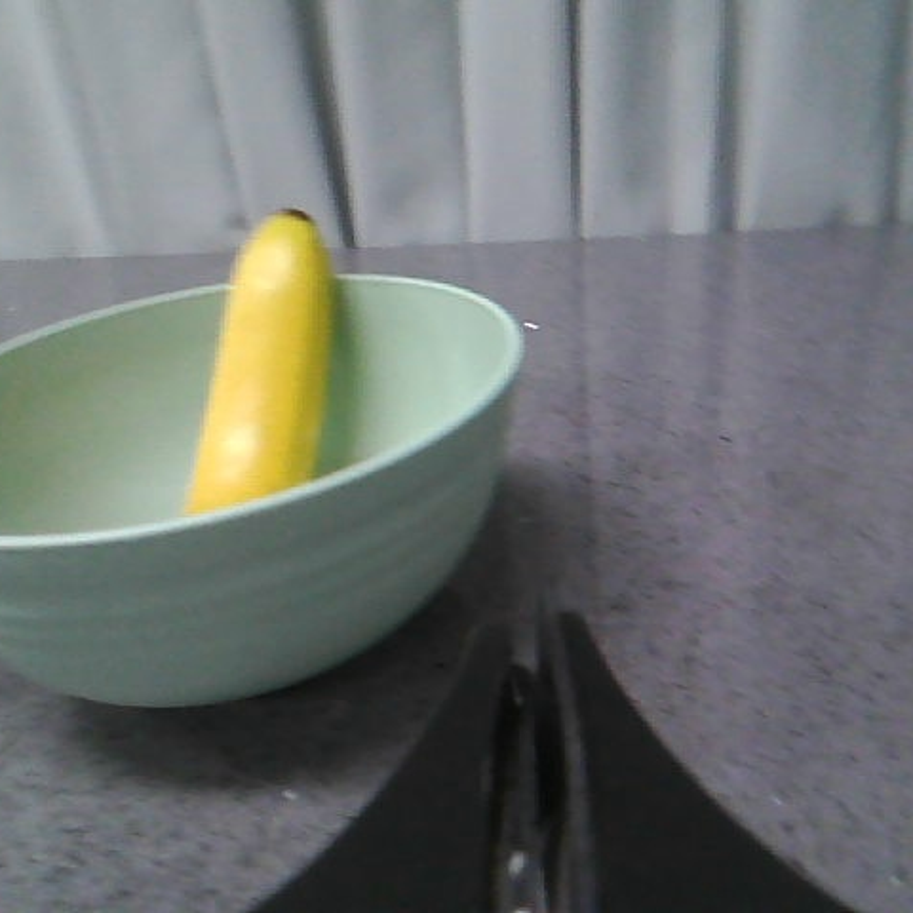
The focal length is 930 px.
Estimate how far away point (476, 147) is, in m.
0.743
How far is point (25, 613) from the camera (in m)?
0.234
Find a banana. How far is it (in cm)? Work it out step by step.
Pixel: (259, 442)
Endpoints: (217, 356), (325, 378)
Size in pixels = sqrt((325 - 217)**2 + (378 - 356)**2) = 110 px
Real size ~ 4.0 cm
Distance = focal length * real size / size in pixels = 930 * 4.0 / 110 = 33.8 cm
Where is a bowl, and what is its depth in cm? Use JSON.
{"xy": [56, 550], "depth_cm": 21.9}
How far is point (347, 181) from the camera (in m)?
0.780
